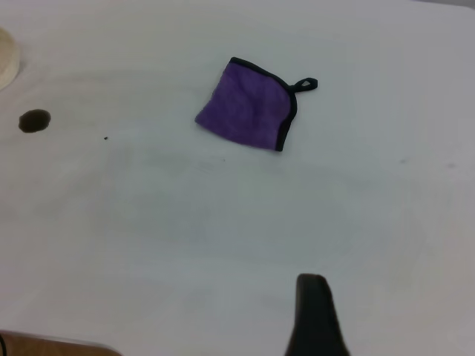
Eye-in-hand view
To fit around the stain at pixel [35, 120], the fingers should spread 4 centimetres.
